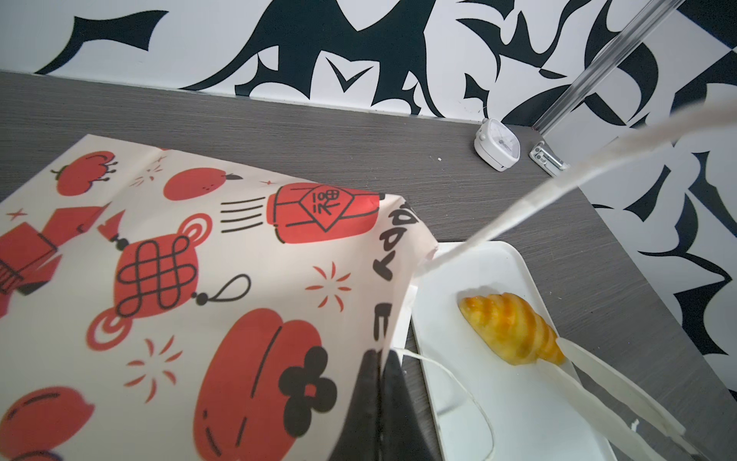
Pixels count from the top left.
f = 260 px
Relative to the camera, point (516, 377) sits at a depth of 31.8 centimetres.
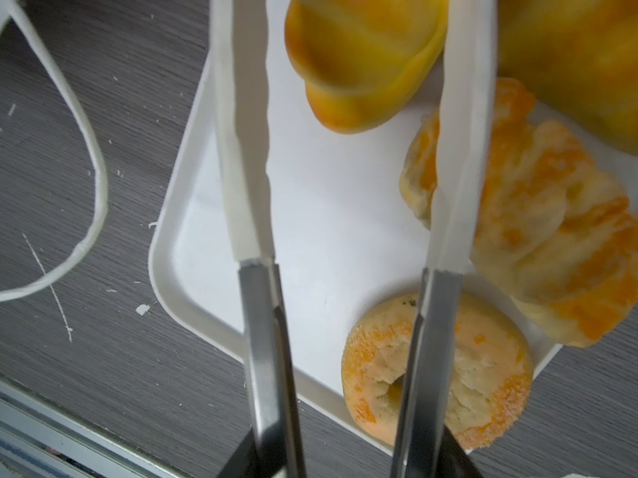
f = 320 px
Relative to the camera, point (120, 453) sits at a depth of 26.6 centimetres.
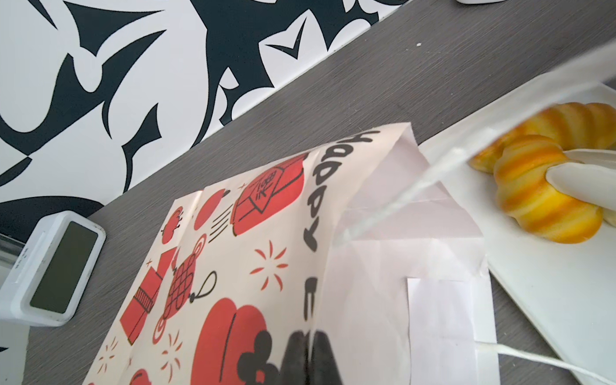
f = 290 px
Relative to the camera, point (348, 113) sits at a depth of 43.9 centimetres.
